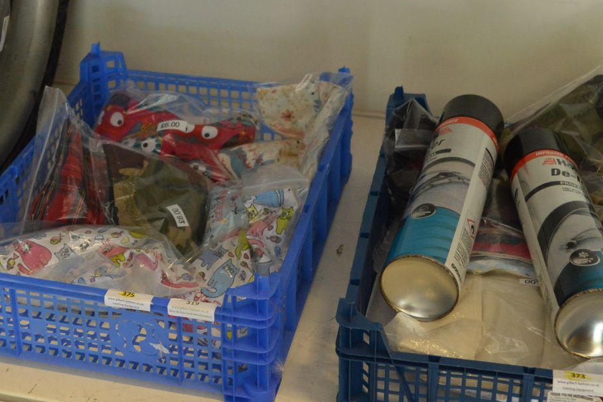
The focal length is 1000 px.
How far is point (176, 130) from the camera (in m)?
1.216
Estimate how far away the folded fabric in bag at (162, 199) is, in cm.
108.0
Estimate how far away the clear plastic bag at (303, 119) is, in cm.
121.8
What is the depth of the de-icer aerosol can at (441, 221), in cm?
93.1
